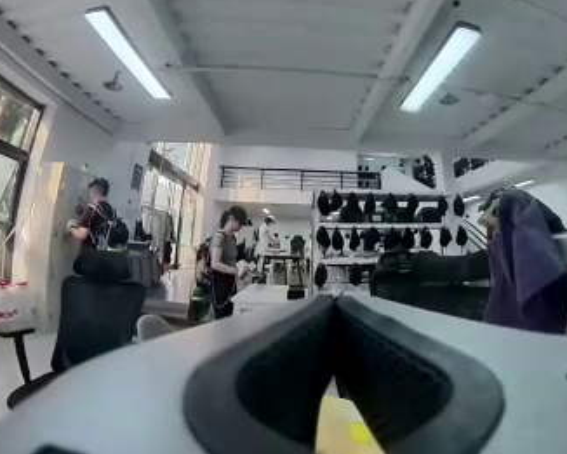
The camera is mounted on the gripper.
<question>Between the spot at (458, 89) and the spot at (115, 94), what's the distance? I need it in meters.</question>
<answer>Somewhere around 4.375 meters.</answer>
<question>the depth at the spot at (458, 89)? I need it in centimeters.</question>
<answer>The spot at (458, 89) sits about 223.7 centimeters away.</answer>
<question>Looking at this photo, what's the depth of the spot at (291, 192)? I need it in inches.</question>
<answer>The spot at (291, 192) sits about 207.0 inches away.</answer>
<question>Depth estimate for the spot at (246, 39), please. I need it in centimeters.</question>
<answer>I'd estimate 194.2 centimeters.</answer>
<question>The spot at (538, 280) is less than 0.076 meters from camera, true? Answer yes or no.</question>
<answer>no</answer>
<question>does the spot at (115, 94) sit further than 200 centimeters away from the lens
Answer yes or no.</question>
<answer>yes</answer>
